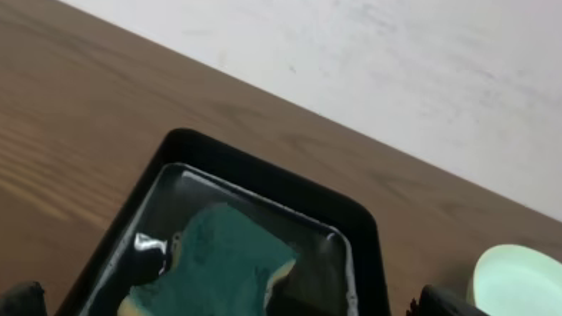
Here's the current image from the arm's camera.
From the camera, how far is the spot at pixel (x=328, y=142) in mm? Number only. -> 569
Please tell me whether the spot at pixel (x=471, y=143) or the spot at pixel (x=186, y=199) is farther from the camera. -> spot at pixel (x=471, y=143)
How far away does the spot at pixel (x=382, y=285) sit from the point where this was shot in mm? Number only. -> 338
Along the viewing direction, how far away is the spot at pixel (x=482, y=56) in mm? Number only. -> 573
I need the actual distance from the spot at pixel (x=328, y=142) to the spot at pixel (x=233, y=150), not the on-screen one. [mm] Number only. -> 213
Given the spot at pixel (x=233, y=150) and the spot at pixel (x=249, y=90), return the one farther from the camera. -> spot at pixel (x=249, y=90)
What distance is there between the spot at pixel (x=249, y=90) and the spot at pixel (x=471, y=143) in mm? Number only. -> 298
